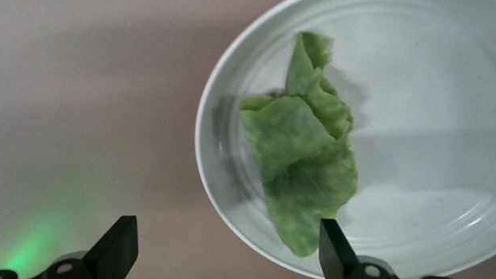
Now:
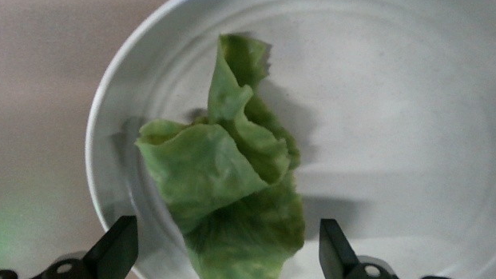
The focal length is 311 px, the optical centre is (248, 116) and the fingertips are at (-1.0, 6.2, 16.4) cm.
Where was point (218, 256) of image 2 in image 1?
[290, 202]
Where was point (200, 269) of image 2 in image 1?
[276, 212]
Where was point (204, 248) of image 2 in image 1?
[279, 195]
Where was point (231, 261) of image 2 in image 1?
[299, 206]
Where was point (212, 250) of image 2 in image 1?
[286, 197]
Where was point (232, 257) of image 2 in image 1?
[299, 203]
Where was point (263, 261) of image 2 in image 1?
[322, 207]
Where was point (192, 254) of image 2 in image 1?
[271, 200]
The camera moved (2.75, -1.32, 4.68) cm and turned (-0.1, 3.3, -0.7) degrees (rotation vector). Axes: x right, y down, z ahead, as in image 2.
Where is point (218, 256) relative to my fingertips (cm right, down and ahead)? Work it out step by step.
In image 1: (290, 202)
Lens distortion: small
With the camera's turn undone = (290, 202) rotated by (0.1, -3.3, 0.7) degrees = (271, 201)
Parallax in y = 201 - 256 = -55 px
Pixels from centre = 201 - 116 = 85 px
Depth = (focal length · move down - pixels from centre · move ahead) / parallax = (311 · (-1.32) - 85 · 4.68) / (-55) = (-410.52 - 397.8) / (-55) = -808.32 / (-55) = 14.7 cm
Right of the camera = (x - centre x) · depth / focal length = (218 - 248) · 14.7 / 311 = -1.4 cm
Down from the camera = (y - centre y) · depth / focal length = (256 - 116) · 14.7 / 311 = 6.6 cm
Offset = (right, down, depth) - fingertips = (-1.4, 6.6, 14.7) - (-1.0, 6.2, 16.4) = (-0.4, 0.4, -1.7) cm
If I closed now, would that point be between the fingertips? yes
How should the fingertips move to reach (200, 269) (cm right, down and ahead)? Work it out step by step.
In image 1: (276, 212)
Lens distortion: small
With the camera's turn undone = (276, 212) rotated by (0.1, -3.3, 0.7) degrees = (257, 211)
Parallax in y = 211 - 269 = -58 px
Pixels from centre = 211 - 116 = 95 px
Depth = (focal length · move down - pixels from centre · move ahead) / parallax = (311 · (-1.32) - 95 · 4.68) / (-58) = (-410.52 - 444.6) / (-58) = -855.12 / (-58) = 14.7 cm
Right of the camera = (x - centre x) · depth / focal length = (200 - 248) · 14.7 / 311 = -2.3 cm
Down from the camera = (y - centre y) · depth / focal length = (269 - 116) · 14.7 / 311 = 7.2 cm
Offset = (right, down, depth) - fingertips = (-2.3, 7.2, 14.7) - (-1.0, 6.2, 16.4) = (-1.3, 1.0, -1.7) cm
If I closed now, would that point be between the fingertips? yes
